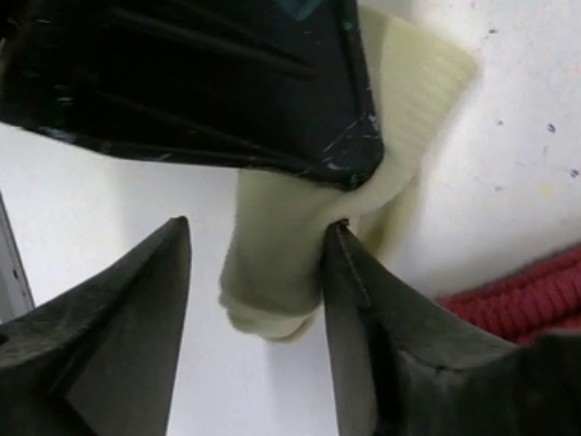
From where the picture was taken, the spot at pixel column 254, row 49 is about 0.104 m away.
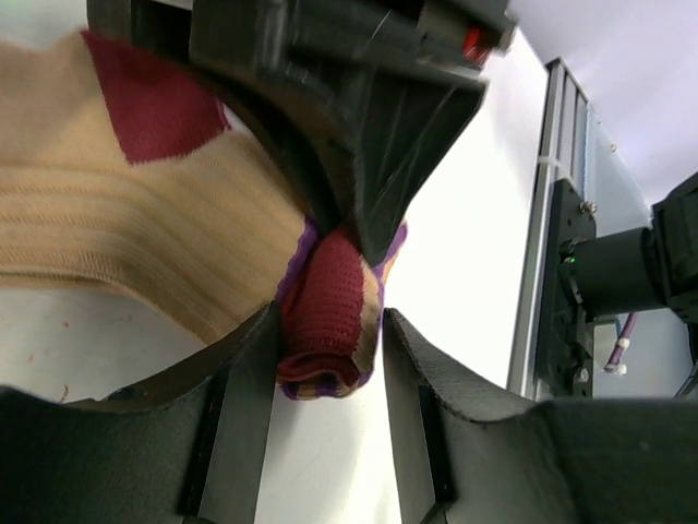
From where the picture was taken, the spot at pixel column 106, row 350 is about 0.132 m away.
